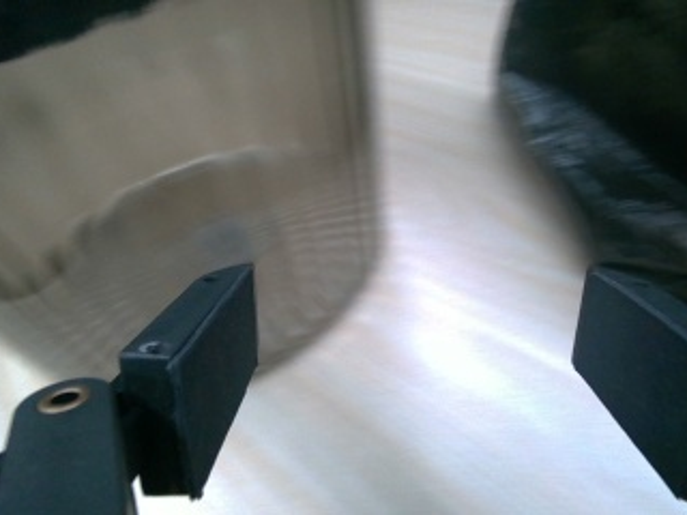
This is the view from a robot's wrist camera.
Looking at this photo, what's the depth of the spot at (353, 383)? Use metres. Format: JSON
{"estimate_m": 0.165}
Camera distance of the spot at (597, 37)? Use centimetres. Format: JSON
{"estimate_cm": 17.6}
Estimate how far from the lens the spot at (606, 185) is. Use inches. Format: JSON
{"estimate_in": 6.8}
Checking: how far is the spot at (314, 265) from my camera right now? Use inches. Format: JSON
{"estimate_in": 8.4}
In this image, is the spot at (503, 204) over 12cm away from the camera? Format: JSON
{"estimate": true}
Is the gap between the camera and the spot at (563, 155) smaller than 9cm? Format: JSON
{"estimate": false}
